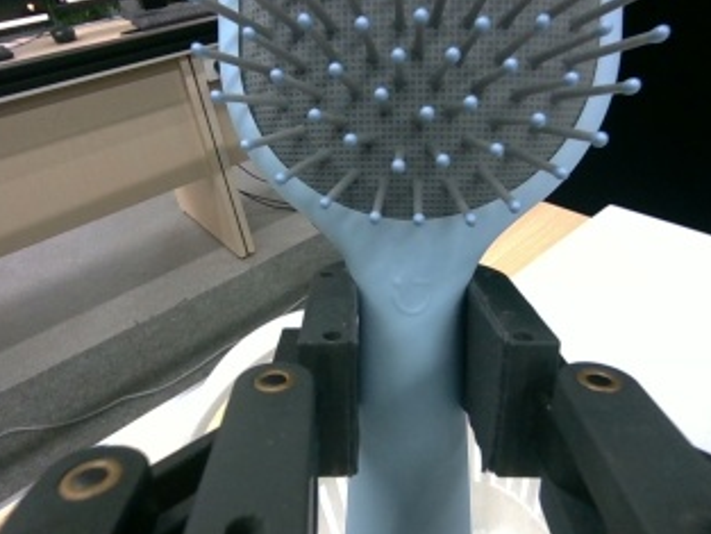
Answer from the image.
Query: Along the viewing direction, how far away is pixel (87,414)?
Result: Roughly 1.280 m.
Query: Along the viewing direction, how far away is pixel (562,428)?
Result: Roughly 0.068 m.
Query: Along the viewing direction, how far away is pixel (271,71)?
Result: Roughly 0.078 m.
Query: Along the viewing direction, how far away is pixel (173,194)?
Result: Roughly 2.306 m.
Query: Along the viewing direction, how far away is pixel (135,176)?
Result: Roughly 1.446 m.
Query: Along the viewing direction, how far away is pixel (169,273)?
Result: Roughly 1.779 m.
